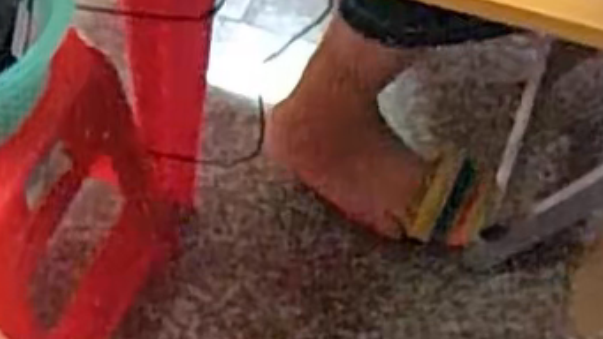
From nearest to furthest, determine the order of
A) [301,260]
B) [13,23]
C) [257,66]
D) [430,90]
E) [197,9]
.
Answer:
[13,23], [197,9], [301,260], [430,90], [257,66]

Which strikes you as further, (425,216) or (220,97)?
(220,97)

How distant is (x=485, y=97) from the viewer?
1.217m

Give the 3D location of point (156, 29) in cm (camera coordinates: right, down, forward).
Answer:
(-13.1, -12.7, 98.1)

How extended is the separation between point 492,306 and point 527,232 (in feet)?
0.264

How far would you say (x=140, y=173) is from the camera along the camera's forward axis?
3.506 feet

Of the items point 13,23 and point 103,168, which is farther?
point 103,168

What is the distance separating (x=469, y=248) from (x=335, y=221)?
141 mm

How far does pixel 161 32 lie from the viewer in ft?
3.228

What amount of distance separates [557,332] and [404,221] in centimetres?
18.4

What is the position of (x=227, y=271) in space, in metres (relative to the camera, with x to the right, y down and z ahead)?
(-0.073, 0.100, 1.079)

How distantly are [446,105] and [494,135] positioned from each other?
6.5 centimetres

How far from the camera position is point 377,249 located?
1.089m

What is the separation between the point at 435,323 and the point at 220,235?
0.766ft

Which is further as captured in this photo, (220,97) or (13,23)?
(220,97)

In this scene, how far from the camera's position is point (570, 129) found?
119.8cm

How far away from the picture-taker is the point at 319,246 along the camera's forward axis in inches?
43.28

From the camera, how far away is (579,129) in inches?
47.25

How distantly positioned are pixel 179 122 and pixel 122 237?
0.130 metres

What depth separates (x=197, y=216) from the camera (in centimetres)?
110.6

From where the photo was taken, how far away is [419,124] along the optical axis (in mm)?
1205

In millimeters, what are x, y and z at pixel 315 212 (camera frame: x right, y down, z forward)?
(15, 44, 1121)

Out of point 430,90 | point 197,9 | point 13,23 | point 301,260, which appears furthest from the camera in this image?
point 430,90
